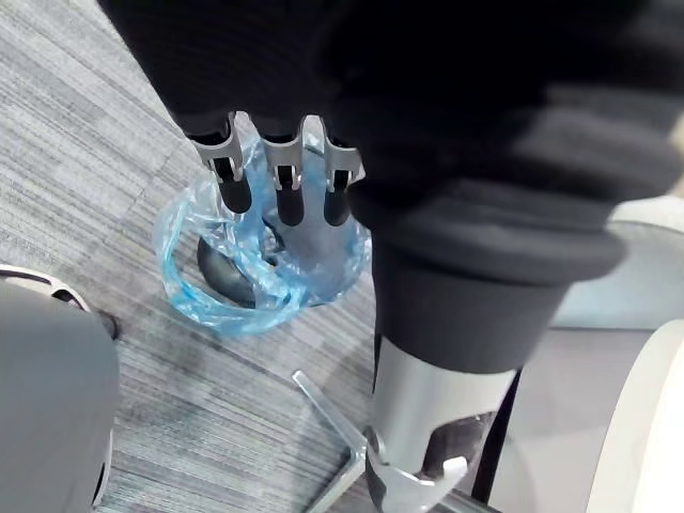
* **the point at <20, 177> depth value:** 18.4 inches.
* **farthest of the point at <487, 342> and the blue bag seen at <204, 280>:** The blue bag seen at <204, 280>.
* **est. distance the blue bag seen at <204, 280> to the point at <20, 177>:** 11.6 inches.
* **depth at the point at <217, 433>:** 22.8 inches.
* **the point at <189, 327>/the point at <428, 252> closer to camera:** The point at <428, 252>.
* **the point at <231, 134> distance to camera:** 4.7 inches.
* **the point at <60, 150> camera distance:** 19.4 inches.
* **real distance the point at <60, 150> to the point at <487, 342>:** 26.3 inches.
